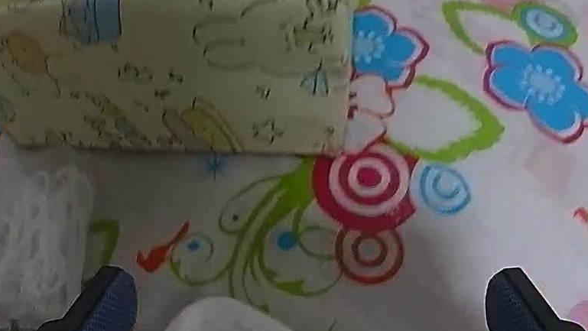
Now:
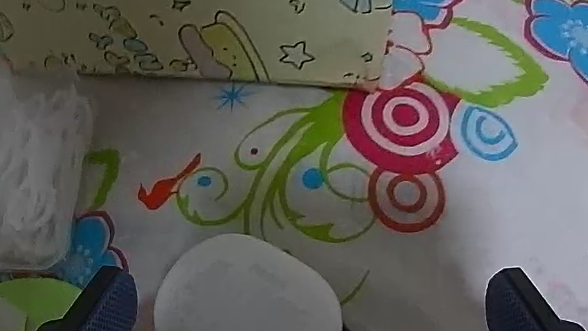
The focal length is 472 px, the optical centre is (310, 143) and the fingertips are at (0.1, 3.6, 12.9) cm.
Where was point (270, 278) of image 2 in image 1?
out of view
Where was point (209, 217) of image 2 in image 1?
[198, 278]
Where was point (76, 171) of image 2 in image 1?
[81, 240]
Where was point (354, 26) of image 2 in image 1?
[314, 106]
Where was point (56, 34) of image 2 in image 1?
[53, 115]
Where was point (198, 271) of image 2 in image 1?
[190, 328]
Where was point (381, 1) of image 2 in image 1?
[336, 84]
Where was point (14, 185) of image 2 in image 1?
[28, 255]
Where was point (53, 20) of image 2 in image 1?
[50, 104]
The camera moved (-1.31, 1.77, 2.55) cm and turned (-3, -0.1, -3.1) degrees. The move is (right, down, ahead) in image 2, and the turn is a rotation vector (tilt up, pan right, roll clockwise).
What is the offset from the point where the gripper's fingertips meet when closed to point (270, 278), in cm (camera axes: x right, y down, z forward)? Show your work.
Same point in image 1: out of view, so can't triangulate
Depth ≈ 12.9 cm
Right of the camera = (x - centre x) · depth / focal length = (270 - 310) · 12.9 / 472 = -1.1 cm
Down from the camera = (y - centre y) · depth / focal length = (278 - 143) · 12.9 / 472 = 3.7 cm
From the fingertips = (right, down, depth) - fingertips = (-1.1, 3.7, 12.9) - (0.1, 3.6, 12.9) = (-1.2, 0.1, 0.0) cm
Between the fingers? yes
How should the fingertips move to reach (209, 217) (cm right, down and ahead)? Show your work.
Same point in image 1: (198, 278)
Lens distortion: too large to triangulate
Depth ≈ 17.1 cm
Right of the camera = (x - centre x) · depth / focal length = (209 - 310) · 17.1 / 472 = -3.7 cm
Down from the camera = (y - centre y) · depth / focal length = (217 - 143) · 17.1 / 472 = 2.7 cm
From the fingertips = (right, down, depth) - fingertips = (-3.7, 2.7, 17.1) - (0.1, 3.6, 12.9) = (-3.8, -0.9, 4.2) cm
Between the fingers? no
